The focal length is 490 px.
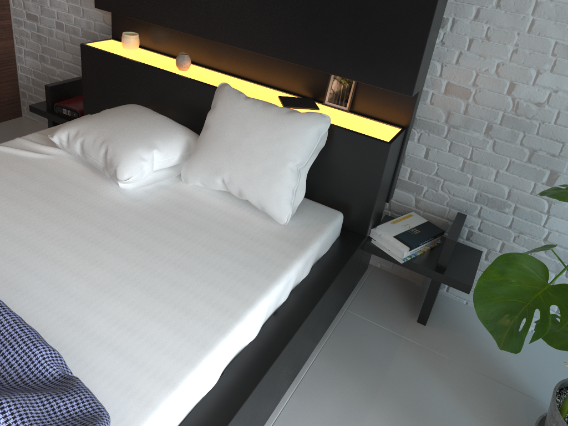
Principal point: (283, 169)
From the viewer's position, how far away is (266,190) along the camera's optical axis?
72.3 inches

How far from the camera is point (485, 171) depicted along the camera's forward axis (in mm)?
2035

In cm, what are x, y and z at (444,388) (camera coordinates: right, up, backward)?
(60, -82, -184)

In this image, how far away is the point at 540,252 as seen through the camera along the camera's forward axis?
2.04 meters

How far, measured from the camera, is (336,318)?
6.86 feet

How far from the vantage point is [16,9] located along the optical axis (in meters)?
3.06

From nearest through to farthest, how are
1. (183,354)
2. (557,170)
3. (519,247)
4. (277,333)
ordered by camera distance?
(183,354) → (277,333) → (557,170) → (519,247)

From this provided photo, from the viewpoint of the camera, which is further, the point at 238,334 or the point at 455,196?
the point at 455,196

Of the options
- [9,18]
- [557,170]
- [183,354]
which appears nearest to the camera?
[183,354]

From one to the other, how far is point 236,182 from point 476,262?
3.51 ft

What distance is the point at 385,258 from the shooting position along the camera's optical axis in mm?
2060

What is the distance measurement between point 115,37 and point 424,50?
169 cm

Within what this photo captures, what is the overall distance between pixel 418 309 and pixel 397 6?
1314 millimetres

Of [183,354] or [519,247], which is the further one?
[519,247]

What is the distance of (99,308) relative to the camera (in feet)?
4.52

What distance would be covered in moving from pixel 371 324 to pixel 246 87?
1.17m

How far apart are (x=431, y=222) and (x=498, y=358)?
2.02 feet

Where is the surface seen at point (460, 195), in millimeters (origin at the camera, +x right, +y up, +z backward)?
(766, -114, -2123)

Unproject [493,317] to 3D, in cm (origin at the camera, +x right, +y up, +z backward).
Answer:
(51, -36, -120)

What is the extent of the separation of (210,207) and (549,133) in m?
1.33

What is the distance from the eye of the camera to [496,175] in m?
2.02

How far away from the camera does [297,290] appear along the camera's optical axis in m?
1.71

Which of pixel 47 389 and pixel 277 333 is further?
pixel 277 333
